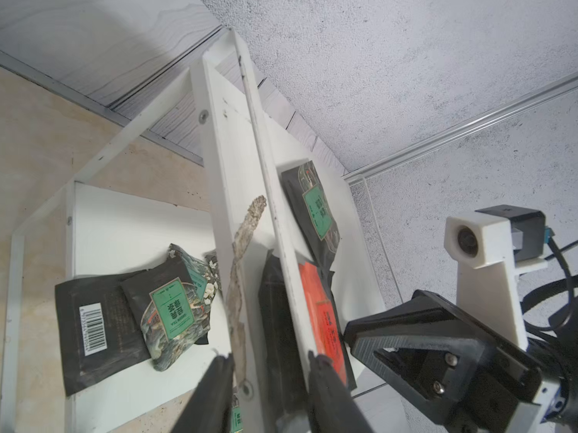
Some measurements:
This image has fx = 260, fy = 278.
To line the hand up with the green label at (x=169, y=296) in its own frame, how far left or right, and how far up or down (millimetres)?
left 94 millimeters / down 100 millimeters

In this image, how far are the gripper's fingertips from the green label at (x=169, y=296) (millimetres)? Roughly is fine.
194 millimeters

